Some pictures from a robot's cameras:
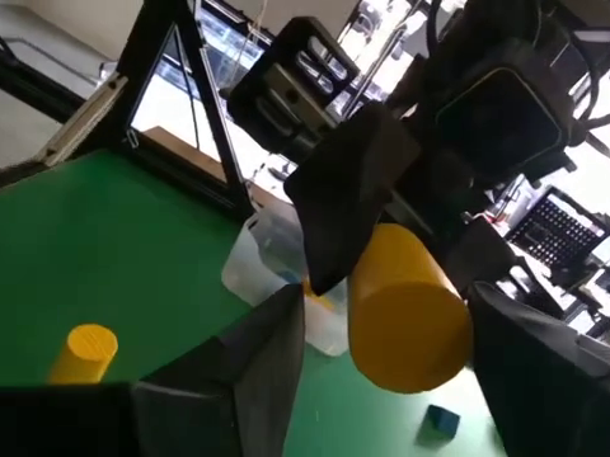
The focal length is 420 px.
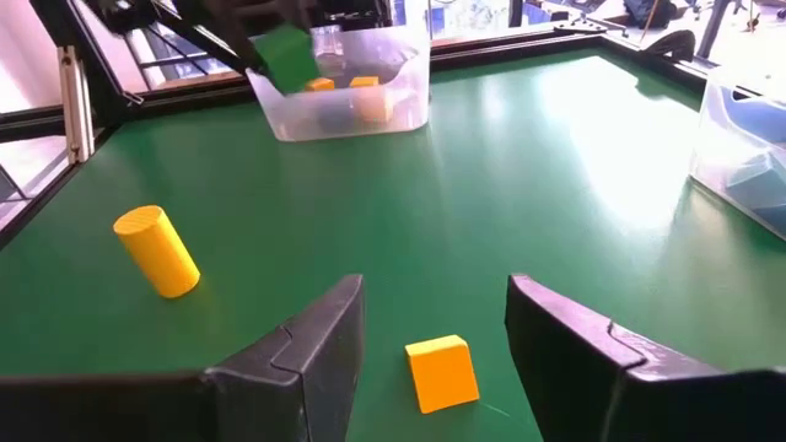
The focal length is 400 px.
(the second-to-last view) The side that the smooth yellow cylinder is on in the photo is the right.
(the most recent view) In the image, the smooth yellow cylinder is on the left.
